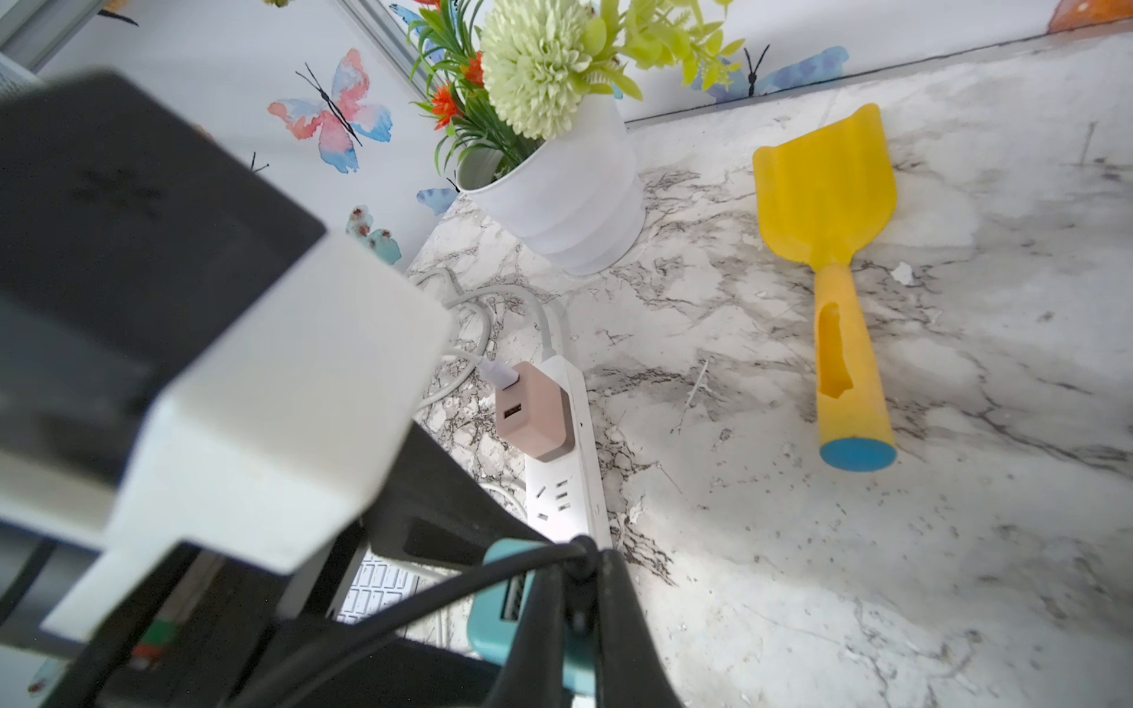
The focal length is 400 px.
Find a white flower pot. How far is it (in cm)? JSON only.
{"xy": [568, 202], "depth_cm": 27.3}
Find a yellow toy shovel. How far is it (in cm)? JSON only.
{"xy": [824, 178], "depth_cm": 24.1}
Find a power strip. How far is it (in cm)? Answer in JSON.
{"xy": [564, 482], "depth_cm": 23.2}
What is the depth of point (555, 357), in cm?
28.6
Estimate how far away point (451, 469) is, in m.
0.108
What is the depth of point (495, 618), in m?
0.099
